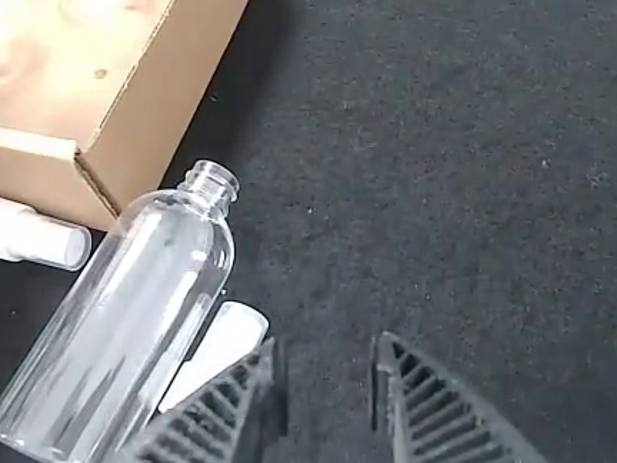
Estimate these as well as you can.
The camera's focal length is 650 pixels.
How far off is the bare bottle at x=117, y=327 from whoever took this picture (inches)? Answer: It's roughly 7 inches from the lens.
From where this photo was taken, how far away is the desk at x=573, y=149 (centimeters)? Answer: It's roughly 23 centimeters from the lens.
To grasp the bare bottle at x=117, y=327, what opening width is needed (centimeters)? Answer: Close to 4 centimeters.
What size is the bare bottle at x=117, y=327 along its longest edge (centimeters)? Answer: It's about 10 centimeters long.
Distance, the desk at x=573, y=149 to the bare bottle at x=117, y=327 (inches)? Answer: Somewhere around 7 inches.
